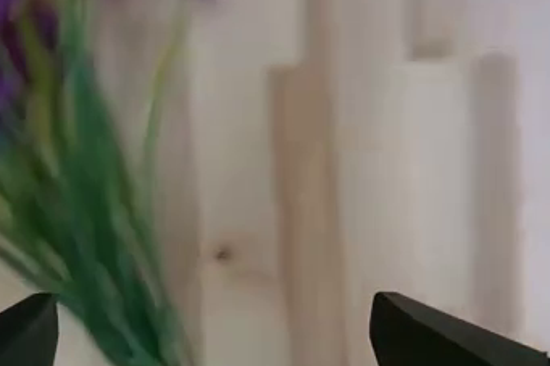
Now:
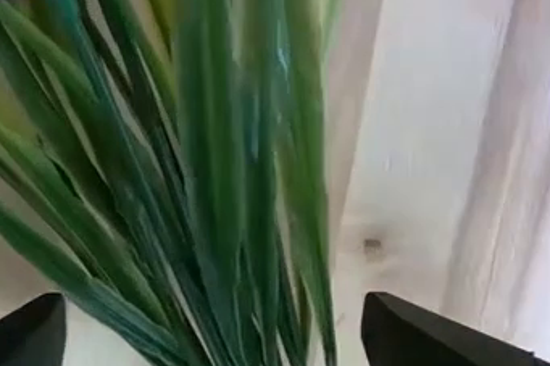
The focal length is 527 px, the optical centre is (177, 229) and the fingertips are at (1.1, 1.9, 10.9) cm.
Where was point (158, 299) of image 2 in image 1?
[82, 290]
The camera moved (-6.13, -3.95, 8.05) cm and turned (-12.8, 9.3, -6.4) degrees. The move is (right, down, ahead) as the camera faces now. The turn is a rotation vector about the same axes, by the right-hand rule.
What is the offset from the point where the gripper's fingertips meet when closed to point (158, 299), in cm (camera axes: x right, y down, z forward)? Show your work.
In image 1: (82, 290)
Lens distortion: small
Corrected for the turn = (82, 290) rotated by (12.8, -9.3, 6.4) degrees = (-10, 155)
Disparity in x = -10 - 158 = -168 px
Pixels from centre = -10 - 177 = -187 px
Depth = (focal length · move right - pixels from centre · move ahead) / disparity = (527 · (-6.13) - (-187) · 8.05) / (-168) = (-3230.51 - (-1505.35)) / (-168) = -1725.16 / (-168) = 10.3 cm
Right of the camera = (x - centre x) · depth / focal length = (158 - 177) · 10.3 / 527 = -0.4 cm
Down from the camera = (y - centre y) · depth / focal length = (299 - 229) · 10.3 / 527 = 1.4 cm
Offset = (right, down, depth) - fingertips = (-0.4, 1.4, 10.3) - (1.1, 1.9, 10.9) = (-1.5, -0.5, -0.6) cm
Would closing now pinch that exact spot? yes
